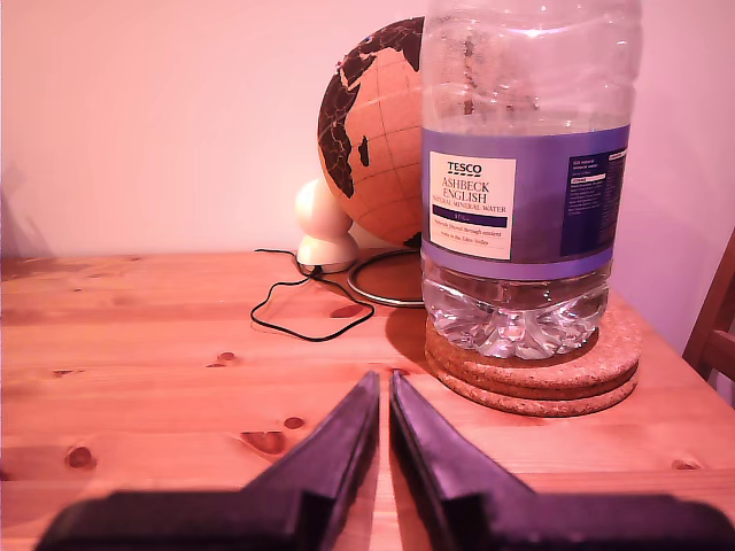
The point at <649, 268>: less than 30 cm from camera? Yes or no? no
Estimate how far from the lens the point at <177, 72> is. approx. 69.0 cm
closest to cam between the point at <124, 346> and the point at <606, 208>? the point at <606, 208>
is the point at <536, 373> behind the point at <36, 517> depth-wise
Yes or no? yes
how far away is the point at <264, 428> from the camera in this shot approx. 40.3 cm
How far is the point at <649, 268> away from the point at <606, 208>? approx. 45.8 cm
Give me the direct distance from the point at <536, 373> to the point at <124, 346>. approx. 40.1 cm
